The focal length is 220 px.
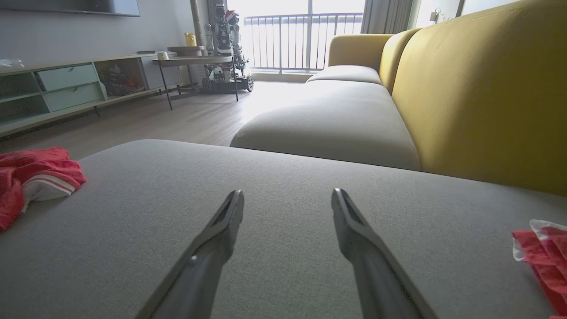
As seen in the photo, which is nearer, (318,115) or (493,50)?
(493,50)

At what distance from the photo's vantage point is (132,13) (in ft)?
7.563

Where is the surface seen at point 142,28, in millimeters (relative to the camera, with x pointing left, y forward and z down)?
(1690, 2535, -1786)

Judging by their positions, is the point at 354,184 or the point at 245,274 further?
the point at 354,184

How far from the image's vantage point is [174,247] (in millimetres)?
250

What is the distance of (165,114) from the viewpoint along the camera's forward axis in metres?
2.135

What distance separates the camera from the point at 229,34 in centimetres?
267.2

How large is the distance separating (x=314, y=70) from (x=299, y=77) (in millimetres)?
294

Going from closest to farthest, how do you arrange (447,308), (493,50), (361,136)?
(447,308)
(493,50)
(361,136)

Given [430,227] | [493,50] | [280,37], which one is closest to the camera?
[430,227]

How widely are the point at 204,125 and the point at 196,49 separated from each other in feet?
5.315

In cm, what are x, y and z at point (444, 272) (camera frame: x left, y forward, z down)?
(-16.3, 21.8, 9.7)

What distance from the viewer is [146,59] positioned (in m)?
2.252

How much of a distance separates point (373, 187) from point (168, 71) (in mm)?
3035

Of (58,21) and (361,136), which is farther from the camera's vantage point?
(58,21)

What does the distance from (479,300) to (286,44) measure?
4241 millimetres

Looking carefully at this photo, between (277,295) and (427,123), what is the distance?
648 millimetres

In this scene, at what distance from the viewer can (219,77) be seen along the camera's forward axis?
3047 millimetres

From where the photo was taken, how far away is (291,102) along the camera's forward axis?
3.096ft

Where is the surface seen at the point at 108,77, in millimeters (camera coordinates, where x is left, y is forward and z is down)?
(1811, 2193, -1029)

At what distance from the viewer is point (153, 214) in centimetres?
29.6

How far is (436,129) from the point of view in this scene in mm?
556

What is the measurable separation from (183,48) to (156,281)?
10.607ft
